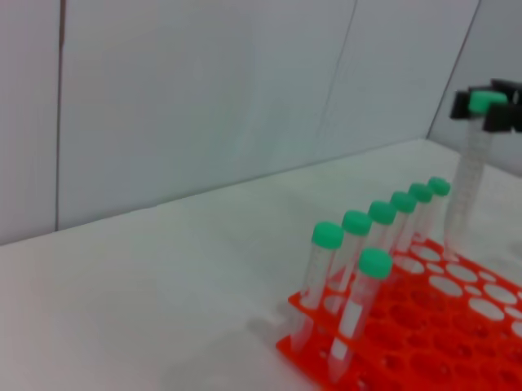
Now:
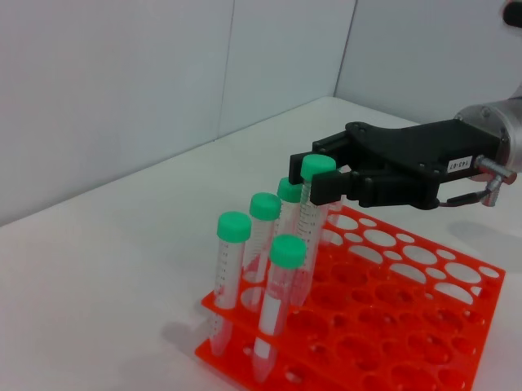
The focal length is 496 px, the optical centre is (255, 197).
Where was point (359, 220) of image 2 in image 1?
[442, 253]
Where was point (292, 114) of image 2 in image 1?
[383, 150]
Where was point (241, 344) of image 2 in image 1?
[318, 346]
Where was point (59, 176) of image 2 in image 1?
[172, 178]
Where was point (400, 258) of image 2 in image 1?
[480, 294]
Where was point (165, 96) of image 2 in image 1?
[270, 120]
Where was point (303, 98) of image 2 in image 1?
[396, 136]
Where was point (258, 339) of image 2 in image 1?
[336, 340]
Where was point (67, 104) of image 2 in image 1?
[189, 117]
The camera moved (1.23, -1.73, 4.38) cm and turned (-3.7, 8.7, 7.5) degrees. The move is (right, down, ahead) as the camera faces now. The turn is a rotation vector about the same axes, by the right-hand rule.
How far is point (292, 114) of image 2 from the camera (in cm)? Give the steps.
Match in image 1: (383, 150)
Lens distortion: small
Corrected for the turn = (383, 150) rotated by (3.7, -8.7, -7.5) degrees = (297, 108)
Disparity in y = 108 - 114 = -6 px, too small to triangulate
Depth by eye ~ 85.8 cm
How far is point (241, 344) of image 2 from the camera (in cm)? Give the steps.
Match in image 1: (318, 346)
Lens distortion: small
Corrected for the turn = (318, 346) rotated by (3.7, -8.7, -7.5) degrees = (258, 306)
Disparity in y = 306 - 344 = -38 px
Pixels from centre = 306 - 197 = 109 px
Depth = (focal length * move down - pixels from centre * move ahead) / disparity = (496 * (-1.73) - 109 * 4.38) / (-38) = (-858.08 - 477.42) / (-38) = -1335.5 / (-38) = 35.1 cm
